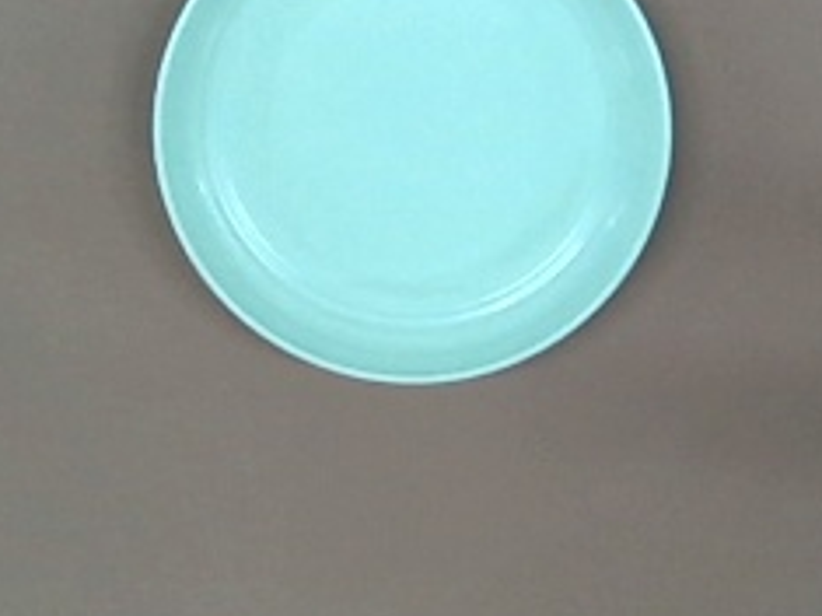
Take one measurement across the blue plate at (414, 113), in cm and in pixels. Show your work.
Physical span ≈ 19.8 cm
Edge pixels: (155, 129), (669, 129)
Apparent span = 669 - 155 = 514 px
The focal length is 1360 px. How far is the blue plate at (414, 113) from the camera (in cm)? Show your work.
Distance = focal length · physical span / apparent span = 1360 · 19.8 / 514 = 52.4 cm
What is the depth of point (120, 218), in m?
0.554
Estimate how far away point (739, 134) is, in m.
0.548
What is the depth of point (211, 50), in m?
0.524
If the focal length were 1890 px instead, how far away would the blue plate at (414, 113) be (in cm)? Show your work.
Distance = focal length · physical span / apparent span = 1890 · 19.8 / 514 = 72.8 cm
